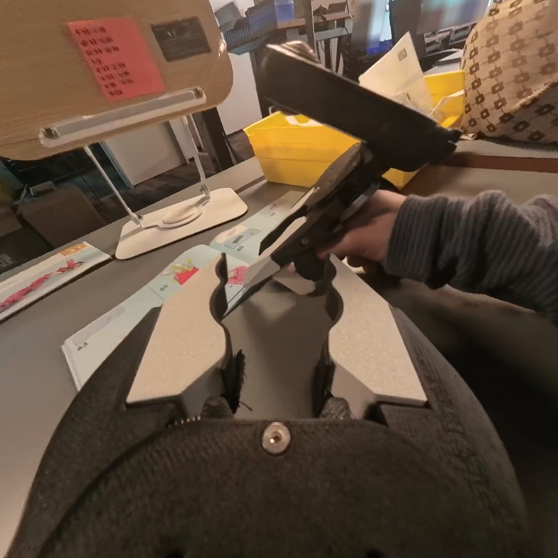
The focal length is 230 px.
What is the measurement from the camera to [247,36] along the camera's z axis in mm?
1720

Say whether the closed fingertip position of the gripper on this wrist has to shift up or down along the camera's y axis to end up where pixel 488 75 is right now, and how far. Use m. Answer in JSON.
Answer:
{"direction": "up", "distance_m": 0.303}

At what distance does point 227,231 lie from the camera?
1.071ft

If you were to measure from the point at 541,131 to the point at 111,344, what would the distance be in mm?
617

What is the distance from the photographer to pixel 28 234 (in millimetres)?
2126

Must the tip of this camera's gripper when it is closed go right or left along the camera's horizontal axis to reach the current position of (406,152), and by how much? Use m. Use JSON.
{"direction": "right", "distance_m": 0.080}

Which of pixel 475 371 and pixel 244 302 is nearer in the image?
pixel 475 371

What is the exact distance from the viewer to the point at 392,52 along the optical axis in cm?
35.7

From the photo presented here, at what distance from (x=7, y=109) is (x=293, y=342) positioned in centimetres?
41.1

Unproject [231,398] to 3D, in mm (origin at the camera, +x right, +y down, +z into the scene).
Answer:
(-35, 87, 171)

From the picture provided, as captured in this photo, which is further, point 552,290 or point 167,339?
point 552,290

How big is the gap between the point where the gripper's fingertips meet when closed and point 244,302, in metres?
0.105

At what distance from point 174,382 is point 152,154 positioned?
430.5cm

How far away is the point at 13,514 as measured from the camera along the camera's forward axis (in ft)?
0.474

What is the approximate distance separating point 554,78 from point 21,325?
745 millimetres

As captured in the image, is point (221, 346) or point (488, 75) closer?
point (221, 346)

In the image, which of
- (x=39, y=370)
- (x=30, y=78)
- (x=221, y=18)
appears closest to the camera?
(x=39, y=370)

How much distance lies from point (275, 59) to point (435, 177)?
333 millimetres

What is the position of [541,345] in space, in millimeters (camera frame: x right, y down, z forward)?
(175, 45, 156)

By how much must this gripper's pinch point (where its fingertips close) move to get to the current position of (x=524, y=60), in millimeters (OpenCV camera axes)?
(351, -297, 183)

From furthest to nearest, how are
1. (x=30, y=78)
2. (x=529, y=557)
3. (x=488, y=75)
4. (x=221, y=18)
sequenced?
1. (x=221, y=18)
2. (x=488, y=75)
3. (x=30, y=78)
4. (x=529, y=557)

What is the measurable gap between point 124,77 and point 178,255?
0.785ft

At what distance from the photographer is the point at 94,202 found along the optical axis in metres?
2.876

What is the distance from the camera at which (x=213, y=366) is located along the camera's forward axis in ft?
0.226

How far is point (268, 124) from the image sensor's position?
0.457 m

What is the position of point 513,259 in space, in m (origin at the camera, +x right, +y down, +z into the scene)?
(0.140, -0.012, 0.140)

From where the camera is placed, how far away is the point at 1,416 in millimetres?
198
